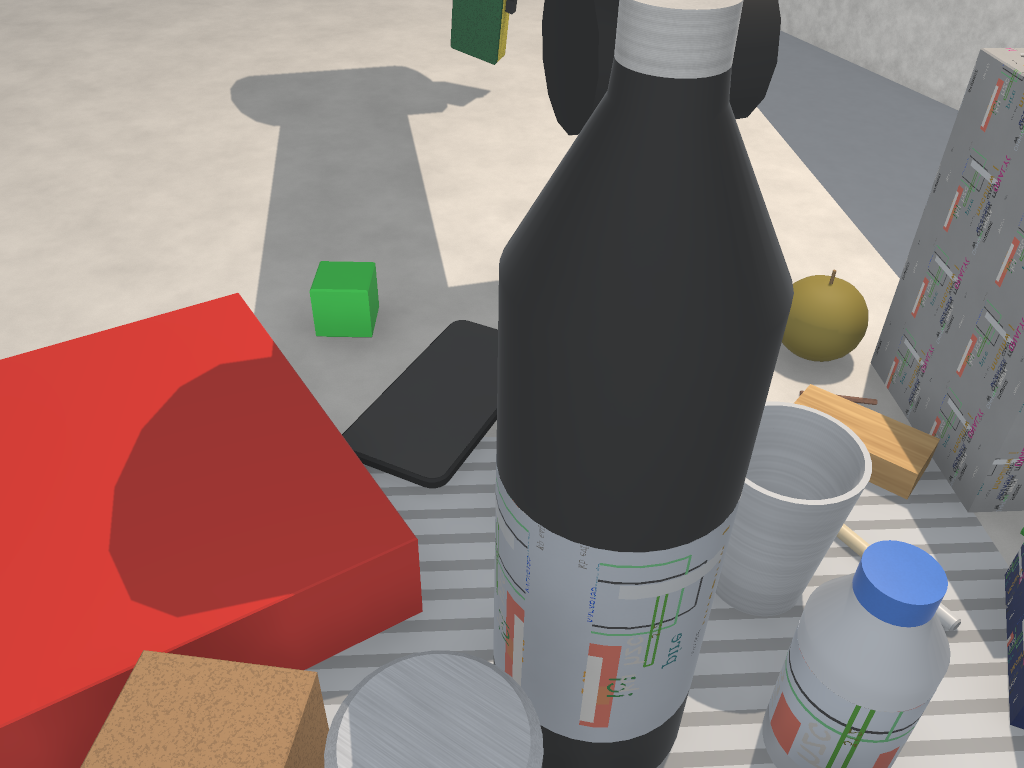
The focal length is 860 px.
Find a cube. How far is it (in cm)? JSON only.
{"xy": [345, 299], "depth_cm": 60.7}
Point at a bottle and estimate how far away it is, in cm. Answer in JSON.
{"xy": [631, 391], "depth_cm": 23.3}
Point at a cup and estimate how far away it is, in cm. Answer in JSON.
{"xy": [788, 526], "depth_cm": 38.8}
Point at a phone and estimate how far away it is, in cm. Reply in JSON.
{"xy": [433, 409], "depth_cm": 55.3}
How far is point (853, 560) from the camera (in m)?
0.473
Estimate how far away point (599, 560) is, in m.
0.277
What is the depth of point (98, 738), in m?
0.310
